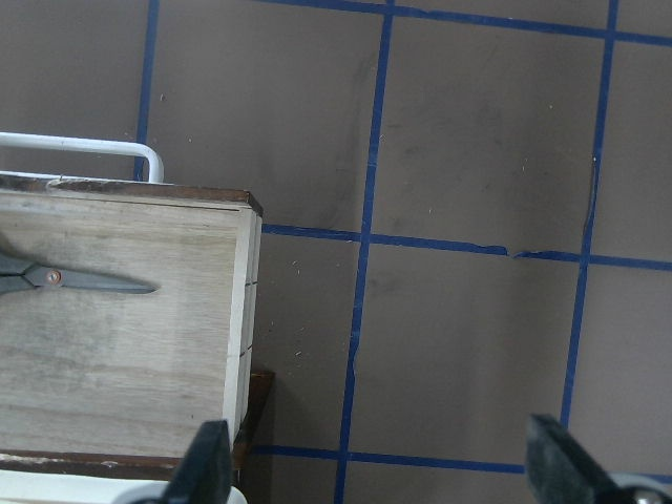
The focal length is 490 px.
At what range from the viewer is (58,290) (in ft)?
1.304

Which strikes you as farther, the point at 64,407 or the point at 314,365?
the point at 314,365

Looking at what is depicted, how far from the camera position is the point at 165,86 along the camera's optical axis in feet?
1.671

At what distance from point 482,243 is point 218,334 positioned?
0.964 ft

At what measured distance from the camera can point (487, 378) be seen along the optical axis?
53.5cm

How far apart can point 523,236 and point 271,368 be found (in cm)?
30.7

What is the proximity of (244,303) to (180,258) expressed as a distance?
0.084m

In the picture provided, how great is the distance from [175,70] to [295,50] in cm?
12.7

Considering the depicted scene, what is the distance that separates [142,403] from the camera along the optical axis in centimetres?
39.6

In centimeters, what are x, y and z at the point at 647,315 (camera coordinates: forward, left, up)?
(53.6, -34.1, -6.8)

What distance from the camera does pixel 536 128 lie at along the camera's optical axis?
521mm

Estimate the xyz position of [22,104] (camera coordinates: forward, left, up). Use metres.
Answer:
(0.508, 0.330, 0.156)

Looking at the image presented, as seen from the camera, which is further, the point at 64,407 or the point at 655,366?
the point at 655,366

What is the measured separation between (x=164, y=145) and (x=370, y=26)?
0.249m

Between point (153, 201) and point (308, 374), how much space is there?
26.9 cm

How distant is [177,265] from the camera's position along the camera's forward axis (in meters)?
0.401

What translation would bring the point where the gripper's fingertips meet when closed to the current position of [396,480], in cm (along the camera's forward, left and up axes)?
(37.8, -5.3, -19.3)

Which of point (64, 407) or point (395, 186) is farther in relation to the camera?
point (395, 186)

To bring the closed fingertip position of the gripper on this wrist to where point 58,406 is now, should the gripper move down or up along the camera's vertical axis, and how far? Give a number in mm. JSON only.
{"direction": "down", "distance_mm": 66}

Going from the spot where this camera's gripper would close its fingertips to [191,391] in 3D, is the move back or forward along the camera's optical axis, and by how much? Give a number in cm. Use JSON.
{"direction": "forward", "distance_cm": 23.7}

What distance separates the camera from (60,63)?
0.506 m

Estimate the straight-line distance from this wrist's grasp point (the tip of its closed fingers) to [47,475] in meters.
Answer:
0.261

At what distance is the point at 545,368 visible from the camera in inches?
21.09

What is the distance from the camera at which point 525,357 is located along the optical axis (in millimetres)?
534

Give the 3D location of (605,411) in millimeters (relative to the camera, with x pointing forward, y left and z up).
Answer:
(540, -297, -175)
